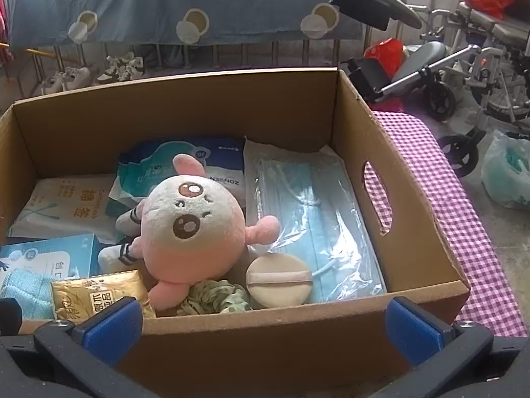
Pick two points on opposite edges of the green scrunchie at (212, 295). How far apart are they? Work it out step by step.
Physical span ≈ 5.0 cm
Edges: (185, 298), (248, 295)
Span in pixels = √((248 − 185)² + (298 − 295)²) = 63 px
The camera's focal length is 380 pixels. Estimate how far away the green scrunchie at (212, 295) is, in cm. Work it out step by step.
Depth = focal length × physical span / span in pixels = 380 × 5.0 / 63 = 30.2 cm
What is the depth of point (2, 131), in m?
0.322
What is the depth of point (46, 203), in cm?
36.6
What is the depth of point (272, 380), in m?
0.217
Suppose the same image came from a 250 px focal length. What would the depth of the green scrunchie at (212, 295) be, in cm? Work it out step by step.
Depth = focal length × physical span / span in pixels = 250 × 5.0 / 63 = 19.8 cm
